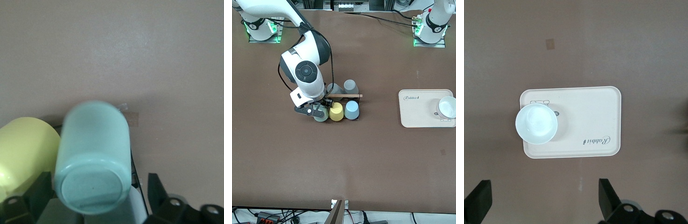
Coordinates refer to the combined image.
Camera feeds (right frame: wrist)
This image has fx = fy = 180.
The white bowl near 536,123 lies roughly 394 millimetres from the fingertips.
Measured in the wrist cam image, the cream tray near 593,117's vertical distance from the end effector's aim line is 17 millimetres up.
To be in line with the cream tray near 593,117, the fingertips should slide 122 millimetres right.
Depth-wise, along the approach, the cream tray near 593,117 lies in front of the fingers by 401 millimetres.
